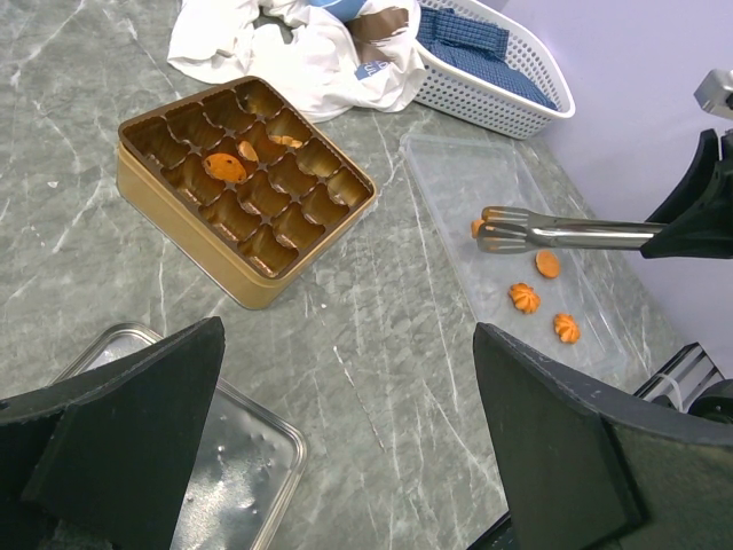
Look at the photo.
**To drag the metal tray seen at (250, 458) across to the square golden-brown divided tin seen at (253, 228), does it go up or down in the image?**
up

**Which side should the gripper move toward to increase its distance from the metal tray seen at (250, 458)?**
right

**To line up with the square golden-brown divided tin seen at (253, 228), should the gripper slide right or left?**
left

